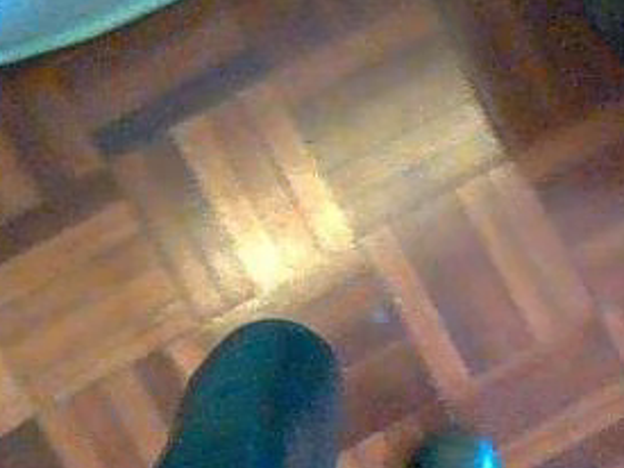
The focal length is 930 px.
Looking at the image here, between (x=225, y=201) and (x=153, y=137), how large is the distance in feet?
0.212

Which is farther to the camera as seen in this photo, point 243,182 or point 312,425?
point 243,182

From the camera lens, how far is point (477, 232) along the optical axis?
0.629 metres

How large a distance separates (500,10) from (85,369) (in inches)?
14.79

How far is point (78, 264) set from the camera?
2.132 feet

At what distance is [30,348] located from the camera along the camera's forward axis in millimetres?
647

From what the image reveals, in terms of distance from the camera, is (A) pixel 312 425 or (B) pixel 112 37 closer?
(A) pixel 312 425

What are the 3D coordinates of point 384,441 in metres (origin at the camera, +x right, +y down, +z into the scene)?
(0.049, 0.144, 0.623)

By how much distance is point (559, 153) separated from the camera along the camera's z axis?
628 mm

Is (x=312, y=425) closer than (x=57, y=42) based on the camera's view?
Yes

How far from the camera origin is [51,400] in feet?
2.109

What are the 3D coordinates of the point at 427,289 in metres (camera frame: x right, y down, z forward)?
(0.080, 0.039, 0.630)

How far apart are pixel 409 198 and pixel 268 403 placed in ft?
1.837

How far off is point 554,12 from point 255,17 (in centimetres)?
20.5

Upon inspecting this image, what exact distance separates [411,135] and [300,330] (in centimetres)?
54.8

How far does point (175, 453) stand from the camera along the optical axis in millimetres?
74

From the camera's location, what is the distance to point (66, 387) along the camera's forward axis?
643 mm

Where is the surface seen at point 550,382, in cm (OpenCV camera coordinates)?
(16.5, 10.3, 61.7)

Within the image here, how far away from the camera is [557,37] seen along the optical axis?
0.631 meters

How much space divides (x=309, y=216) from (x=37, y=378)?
0.703 ft

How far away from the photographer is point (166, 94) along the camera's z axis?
64.9cm
